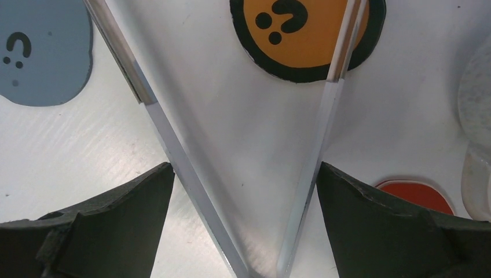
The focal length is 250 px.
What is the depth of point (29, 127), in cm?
15.4
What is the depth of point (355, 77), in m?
0.154
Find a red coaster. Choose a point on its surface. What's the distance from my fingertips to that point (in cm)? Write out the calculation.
Where the fingertips would meet: pixel (244, 167), depth ≈ 14.9 cm
Red coaster: pixel (416, 192), depth ≈ 16.0 cm
Ahead = object depth − fingertip depth = 16.0 − 14.9 = 1.1 cm
Right of the fingertips ≈ 11.1 cm
Down from the fingertips ≈ 1.8 cm
Straight-line distance = √(ahead² + right² + down²) = √(1.1² + 11.1² + 1.8²) = 11.3 cm
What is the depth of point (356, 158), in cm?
15.9
